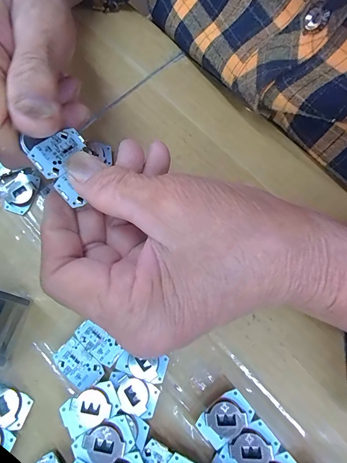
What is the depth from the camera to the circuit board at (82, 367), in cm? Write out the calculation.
Opposite edges: (59, 347), (95, 384)
Real size across the view ≈ 3.0 cm
Size in the image = sqrt((95 - 59)^2 + (384 - 347)^2) = 52 px
Focal length ≈ 280 px
Depth = focal length * real size / size in the image = 280 * 3.0 / 52 = 16.2 cm
